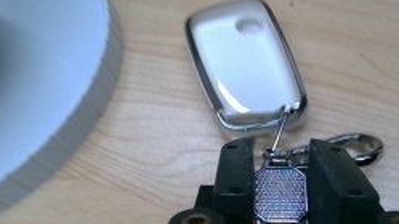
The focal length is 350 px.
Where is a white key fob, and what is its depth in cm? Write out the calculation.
Position in the image: (245, 61)
Edge pixels: (202, 83), (288, 51)
Span in the image = sqrt((288 - 202)**2 + (83 - 51)**2) = 92 px
Actual span ~ 4.0 cm
Depth = focal length * actual span / span in the image = 350 * 4.0 / 92 = 15.2 cm
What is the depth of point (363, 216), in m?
0.075
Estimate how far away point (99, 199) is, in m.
0.136
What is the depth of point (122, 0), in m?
0.183
